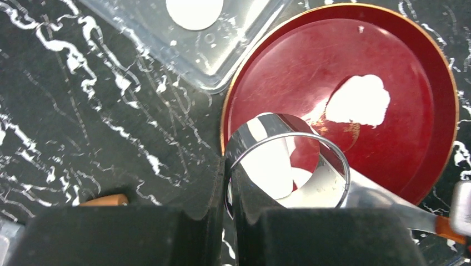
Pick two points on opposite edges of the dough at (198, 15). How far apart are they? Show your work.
Physical size ≈ 5.9 cm
Endpoints: (169, 15), (219, 15)
Size in pixels = 219 - 169 = 50 px
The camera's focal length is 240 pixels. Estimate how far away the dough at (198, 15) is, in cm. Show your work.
Distance = focal length * physical size / size in pixels = 240 * 5.9 / 50 = 28.3 cm
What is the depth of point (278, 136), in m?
0.124
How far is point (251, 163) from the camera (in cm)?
14.4
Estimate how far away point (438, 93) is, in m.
0.310
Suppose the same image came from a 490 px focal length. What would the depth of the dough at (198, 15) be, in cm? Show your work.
Distance = focal length * physical size / size in pixels = 490 * 5.9 / 50 = 57.8 cm
